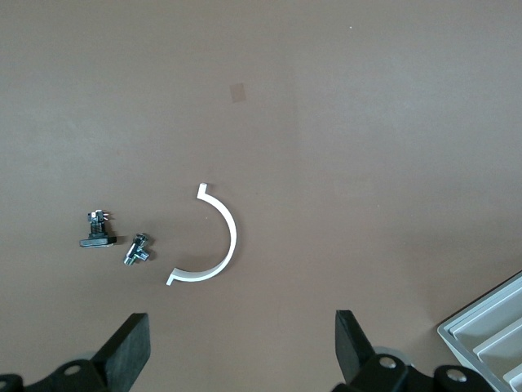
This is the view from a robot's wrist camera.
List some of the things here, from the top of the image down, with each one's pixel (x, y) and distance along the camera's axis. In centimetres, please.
small metal fitting: [99, 237]; 56.0 cm
small metal fitting: [137, 251]; 57.1 cm
white curved plastic part: [177, 273]; 57.4 cm
gray plastic tray: [485, 336]; 55.4 cm

